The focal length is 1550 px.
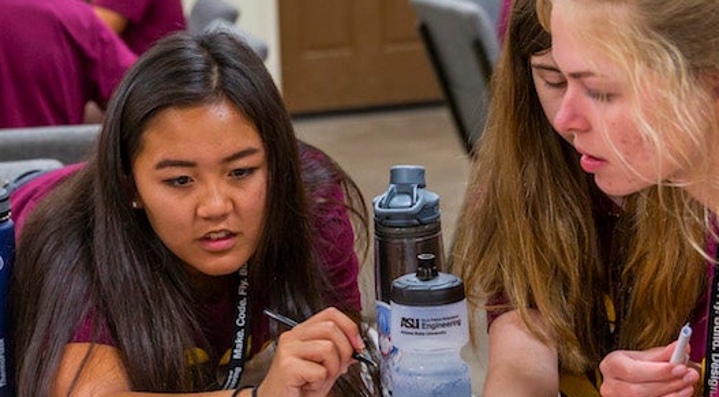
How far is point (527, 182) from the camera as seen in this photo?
205 cm

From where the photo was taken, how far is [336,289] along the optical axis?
84.4 inches

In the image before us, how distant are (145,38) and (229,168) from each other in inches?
126

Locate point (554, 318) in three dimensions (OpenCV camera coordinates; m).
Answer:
(0.25, 0.16, 2.02)

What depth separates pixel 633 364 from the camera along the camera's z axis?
1.70 m

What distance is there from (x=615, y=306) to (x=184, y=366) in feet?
1.85

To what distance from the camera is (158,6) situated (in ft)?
16.8

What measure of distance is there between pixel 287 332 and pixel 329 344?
0.09 meters

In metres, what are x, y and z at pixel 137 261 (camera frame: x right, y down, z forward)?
(-0.29, 0.08, 2.01)

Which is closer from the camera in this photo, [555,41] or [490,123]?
[555,41]

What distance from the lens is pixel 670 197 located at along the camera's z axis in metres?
1.88

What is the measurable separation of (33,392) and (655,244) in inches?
31.6

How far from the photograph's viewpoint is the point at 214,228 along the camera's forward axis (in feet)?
6.53

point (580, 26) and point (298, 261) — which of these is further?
point (298, 261)

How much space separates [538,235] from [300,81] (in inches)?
209

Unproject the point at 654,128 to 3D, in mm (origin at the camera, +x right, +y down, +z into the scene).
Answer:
(290, -69, 1563)

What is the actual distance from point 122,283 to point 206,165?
19cm

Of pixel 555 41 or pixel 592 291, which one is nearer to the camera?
pixel 555 41

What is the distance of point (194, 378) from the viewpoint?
2.00m

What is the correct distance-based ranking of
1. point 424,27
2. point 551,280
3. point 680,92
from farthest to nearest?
1. point 424,27
2. point 551,280
3. point 680,92

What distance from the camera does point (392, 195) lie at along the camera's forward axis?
6.41 feet

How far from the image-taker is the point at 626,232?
79.1 inches

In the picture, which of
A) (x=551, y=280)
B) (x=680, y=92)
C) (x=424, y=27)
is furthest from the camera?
(x=424, y=27)
